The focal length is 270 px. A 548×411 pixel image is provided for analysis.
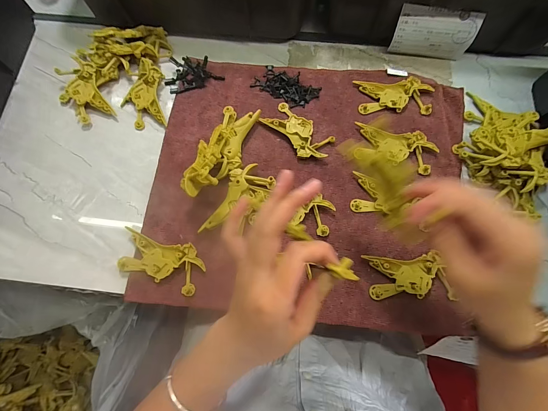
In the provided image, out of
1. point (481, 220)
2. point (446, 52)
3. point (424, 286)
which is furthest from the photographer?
point (446, 52)

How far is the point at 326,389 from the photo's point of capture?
12.12 inches

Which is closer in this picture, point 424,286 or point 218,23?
point 424,286

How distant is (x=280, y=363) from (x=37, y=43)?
0.59m

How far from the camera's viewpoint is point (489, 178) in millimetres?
340

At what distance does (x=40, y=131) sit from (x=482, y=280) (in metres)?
0.53

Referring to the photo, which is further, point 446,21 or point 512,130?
point 446,21

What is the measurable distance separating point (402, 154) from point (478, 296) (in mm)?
199

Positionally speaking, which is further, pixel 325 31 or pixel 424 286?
pixel 325 31

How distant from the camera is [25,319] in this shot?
39.8 centimetres

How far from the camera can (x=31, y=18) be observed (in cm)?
41.4

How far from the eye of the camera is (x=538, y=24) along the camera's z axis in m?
0.35

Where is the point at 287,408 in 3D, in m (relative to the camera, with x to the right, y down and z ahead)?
(0.013, 0.198, 0.265)

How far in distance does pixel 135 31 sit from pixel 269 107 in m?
0.22

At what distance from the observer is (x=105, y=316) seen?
0.41m

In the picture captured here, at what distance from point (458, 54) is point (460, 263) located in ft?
1.14

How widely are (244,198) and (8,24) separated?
448 mm

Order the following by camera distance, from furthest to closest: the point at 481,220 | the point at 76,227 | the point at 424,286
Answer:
1. the point at 76,227
2. the point at 424,286
3. the point at 481,220

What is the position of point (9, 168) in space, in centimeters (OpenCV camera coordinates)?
(-35.0, -4.9, 36.0)

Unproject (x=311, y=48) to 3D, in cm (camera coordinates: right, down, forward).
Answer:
(5.7, -23.9, 41.4)

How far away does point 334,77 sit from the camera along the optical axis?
389 millimetres

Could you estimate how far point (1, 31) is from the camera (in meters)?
0.36

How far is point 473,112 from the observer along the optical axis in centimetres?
36.7
